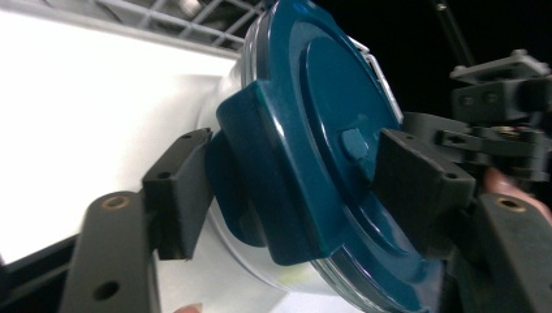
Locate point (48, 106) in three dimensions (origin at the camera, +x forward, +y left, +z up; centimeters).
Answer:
(10.1, 8.2, 1.8)

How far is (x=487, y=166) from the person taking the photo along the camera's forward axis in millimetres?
182

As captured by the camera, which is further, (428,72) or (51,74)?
(428,72)

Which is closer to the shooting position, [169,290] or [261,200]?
[261,200]

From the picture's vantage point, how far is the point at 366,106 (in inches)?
5.31

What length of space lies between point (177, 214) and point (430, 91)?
147.8 cm

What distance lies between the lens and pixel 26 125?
3.69 inches

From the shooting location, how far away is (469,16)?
1158mm

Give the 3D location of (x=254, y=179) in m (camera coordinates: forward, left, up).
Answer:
(0.075, 0.006, -0.006)

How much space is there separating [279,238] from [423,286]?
0.217 ft

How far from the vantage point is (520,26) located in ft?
3.437

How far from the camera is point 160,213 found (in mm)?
72

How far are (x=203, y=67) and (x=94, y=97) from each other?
0.071 meters

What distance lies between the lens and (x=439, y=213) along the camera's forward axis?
0.075 m

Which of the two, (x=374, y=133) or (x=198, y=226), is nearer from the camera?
(x=198, y=226)

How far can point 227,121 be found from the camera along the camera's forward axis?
76 millimetres

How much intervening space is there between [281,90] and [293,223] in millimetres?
35

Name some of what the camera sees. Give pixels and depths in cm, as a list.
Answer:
- blue lid (326, 131): 9.3 cm
